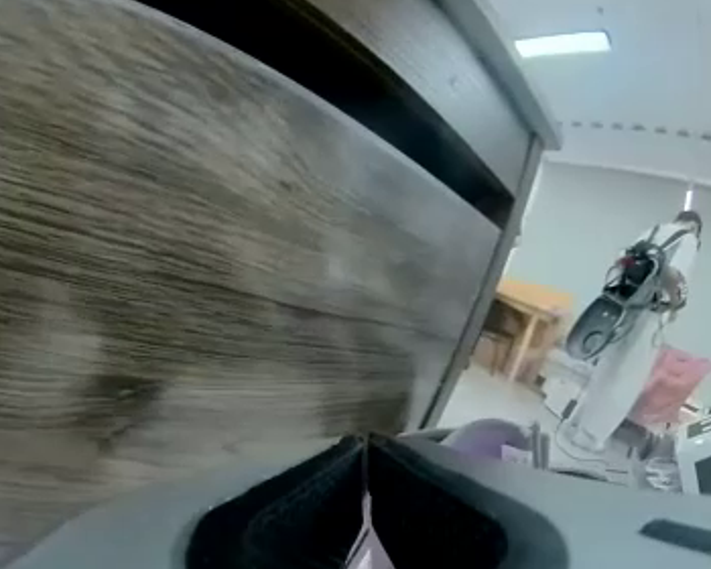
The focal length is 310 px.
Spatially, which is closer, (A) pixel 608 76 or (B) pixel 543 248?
(A) pixel 608 76

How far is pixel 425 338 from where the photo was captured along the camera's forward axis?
16.9 cm

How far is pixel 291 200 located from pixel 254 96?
34 millimetres

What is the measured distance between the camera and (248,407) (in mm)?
113

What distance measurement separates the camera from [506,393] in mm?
2287

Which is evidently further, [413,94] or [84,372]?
[413,94]

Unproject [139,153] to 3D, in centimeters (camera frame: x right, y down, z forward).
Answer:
(-5.7, -3.5, 6.8)

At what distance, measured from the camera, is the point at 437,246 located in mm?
151

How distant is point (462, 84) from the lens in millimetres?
123

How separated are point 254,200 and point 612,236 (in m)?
3.831

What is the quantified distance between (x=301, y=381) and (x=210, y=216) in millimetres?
76

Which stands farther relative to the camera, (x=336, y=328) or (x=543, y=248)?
(x=543, y=248)

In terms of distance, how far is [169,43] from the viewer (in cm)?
6.2

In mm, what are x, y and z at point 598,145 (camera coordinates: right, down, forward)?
(2716, -1557, 2733)

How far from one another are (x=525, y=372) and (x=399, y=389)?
118.42 inches

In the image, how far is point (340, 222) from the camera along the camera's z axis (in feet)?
0.372

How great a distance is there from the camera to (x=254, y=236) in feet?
0.314
